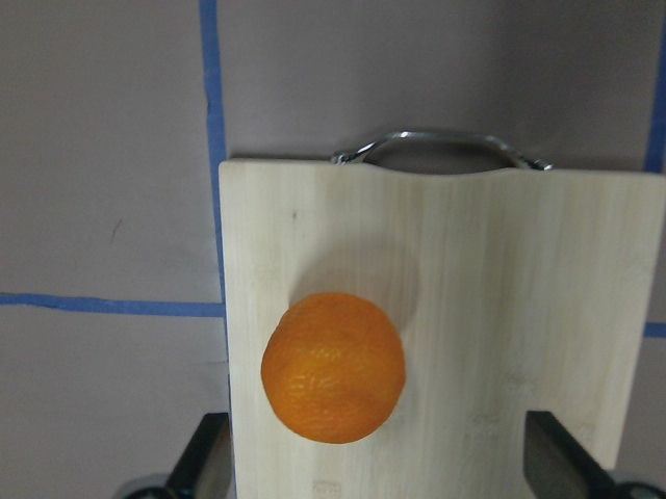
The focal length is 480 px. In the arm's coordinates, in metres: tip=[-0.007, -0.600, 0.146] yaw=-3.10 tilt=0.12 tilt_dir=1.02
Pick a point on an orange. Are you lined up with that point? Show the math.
Orange: at (333, 366)
Going straight down, the gripper lands at: (372, 339)
Error right in the image ~ -0.018 m
Error up in the image ~ -0.009 m
Image right, in the arm's axes = (cos(yaw), sin(yaw)) = (cos(-3.10), sin(-3.10)) = (-0.999, -0.042)
Image up, in the arm's axes = (-sin(yaw), cos(yaw)) = (0.042, -0.999)
Move = error right * image right + error up * image up = -0.018 * (-0.999, -0.042) + (-0.009) * (0.042, -0.999) = (0.018, 0.010) m
New position = tip + move = (-0.007, -0.600) + (0.018, 0.010) = (0.011, -0.590) m
Length of the move = sqrt(0.018**2 + 0.010**2) = 0.021 m
Lined up (within 0.02 m)? 0.021 >= 0.02, so no
